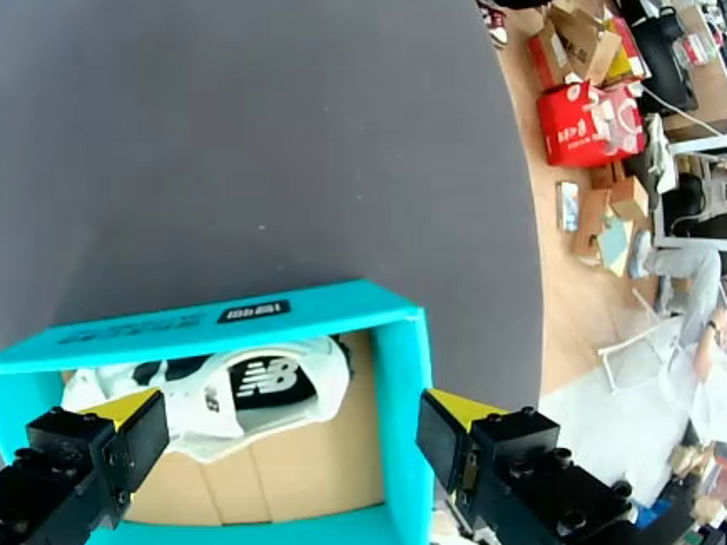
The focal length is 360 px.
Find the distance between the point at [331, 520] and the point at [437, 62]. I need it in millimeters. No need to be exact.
Roughly 564 mm
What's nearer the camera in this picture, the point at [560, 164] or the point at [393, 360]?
The point at [393, 360]
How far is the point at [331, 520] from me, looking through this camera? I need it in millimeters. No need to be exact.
Roughly 363 mm
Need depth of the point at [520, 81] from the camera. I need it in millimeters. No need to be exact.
Roughly 1223 mm
